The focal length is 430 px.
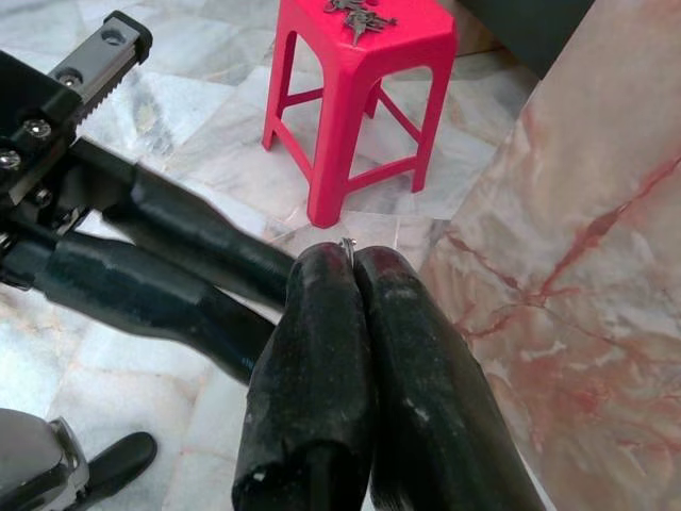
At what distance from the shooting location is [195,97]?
1.207 meters

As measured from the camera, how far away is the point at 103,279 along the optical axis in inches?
4.12

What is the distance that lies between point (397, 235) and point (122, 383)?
65.2 cm

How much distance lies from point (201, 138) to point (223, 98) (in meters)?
0.173

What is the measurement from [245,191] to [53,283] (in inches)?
37.89

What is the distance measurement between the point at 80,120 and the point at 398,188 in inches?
40.46

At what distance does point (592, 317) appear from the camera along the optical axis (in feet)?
1.385

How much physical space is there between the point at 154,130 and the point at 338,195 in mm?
549

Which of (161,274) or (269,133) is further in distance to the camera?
(269,133)

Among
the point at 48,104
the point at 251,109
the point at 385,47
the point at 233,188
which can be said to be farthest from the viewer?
the point at 251,109

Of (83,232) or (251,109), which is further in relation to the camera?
(251,109)

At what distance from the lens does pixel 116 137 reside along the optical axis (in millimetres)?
1092

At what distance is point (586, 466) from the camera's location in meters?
0.481

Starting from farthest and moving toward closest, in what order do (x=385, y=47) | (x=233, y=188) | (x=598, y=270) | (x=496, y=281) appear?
(x=233, y=188), (x=385, y=47), (x=496, y=281), (x=598, y=270)

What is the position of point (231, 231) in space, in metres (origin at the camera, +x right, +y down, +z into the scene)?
(-0.031, -0.005, 0.126)

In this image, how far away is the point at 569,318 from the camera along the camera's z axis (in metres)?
0.447

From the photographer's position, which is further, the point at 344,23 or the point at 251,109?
the point at 251,109

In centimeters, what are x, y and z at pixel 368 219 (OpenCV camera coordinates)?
(7.9, -7.2, 104.4)

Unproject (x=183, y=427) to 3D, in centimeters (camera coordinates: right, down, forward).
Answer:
(-26.5, 31.0, 74.1)

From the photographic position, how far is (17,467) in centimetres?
35.5

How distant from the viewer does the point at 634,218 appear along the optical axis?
0.357m

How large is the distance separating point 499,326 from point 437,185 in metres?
0.642

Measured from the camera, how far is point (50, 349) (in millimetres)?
793
